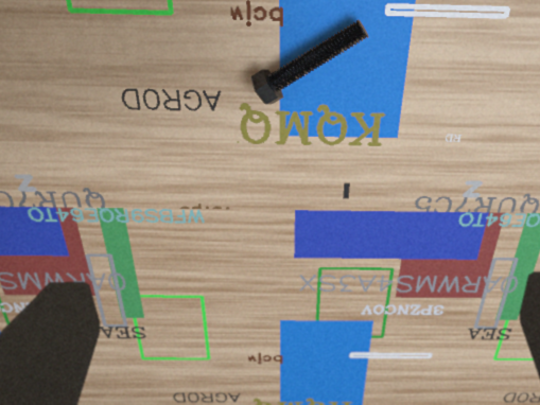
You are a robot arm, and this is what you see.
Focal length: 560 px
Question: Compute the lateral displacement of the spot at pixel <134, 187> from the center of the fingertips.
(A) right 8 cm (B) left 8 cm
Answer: B

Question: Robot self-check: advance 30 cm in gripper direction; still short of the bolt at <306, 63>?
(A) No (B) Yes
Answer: A

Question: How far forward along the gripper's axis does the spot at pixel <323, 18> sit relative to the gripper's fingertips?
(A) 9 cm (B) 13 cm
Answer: B

